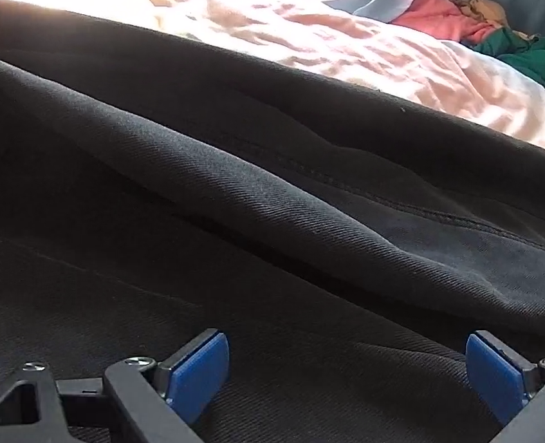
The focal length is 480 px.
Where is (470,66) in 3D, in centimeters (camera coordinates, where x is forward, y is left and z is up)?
(61.4, -27.4, 22.2)

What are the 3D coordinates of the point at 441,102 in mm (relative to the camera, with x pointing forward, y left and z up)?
(531, -196, 142)

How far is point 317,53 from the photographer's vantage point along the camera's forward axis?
1.699 feet

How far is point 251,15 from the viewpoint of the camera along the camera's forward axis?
0.524m

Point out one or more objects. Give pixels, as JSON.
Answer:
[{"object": "black garment", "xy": [280, 187]}]

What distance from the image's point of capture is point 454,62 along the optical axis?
60.4 cm

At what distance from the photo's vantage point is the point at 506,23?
4.784ft

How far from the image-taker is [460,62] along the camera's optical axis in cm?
62.5

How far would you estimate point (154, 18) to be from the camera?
45.5 cm

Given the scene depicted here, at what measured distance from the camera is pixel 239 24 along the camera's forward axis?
50.8 cm

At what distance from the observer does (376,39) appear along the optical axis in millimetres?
595
